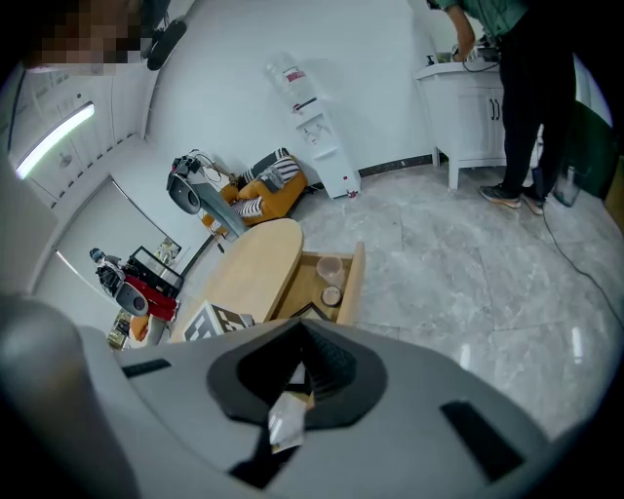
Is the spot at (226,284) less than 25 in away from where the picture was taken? yes
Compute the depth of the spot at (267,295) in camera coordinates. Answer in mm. 345
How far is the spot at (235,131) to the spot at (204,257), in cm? 218.0
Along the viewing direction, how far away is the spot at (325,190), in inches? 62.8
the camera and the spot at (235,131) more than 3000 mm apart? no
